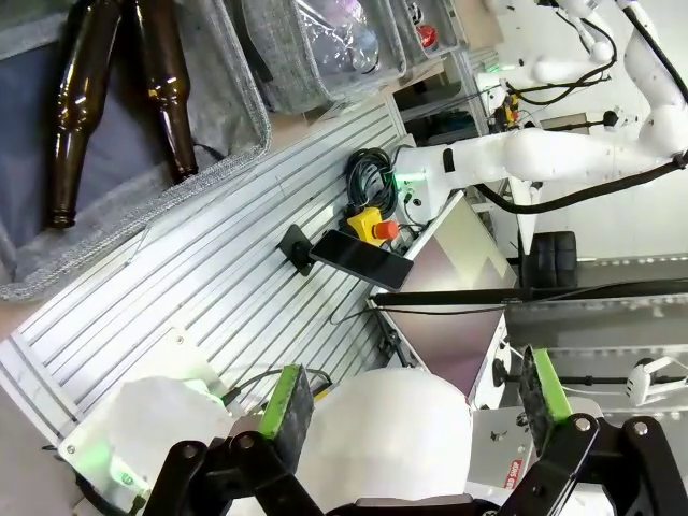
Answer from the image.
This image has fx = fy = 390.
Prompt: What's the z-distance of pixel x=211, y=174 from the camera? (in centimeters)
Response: 30.7 cm

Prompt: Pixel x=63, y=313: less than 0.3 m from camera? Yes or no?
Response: No

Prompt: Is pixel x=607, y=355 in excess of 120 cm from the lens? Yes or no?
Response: Yes

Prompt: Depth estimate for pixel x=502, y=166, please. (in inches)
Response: 32.2 in

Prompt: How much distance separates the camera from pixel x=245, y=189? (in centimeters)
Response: 60.5 cm

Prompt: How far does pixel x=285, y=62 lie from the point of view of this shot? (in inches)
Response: 15.0 in

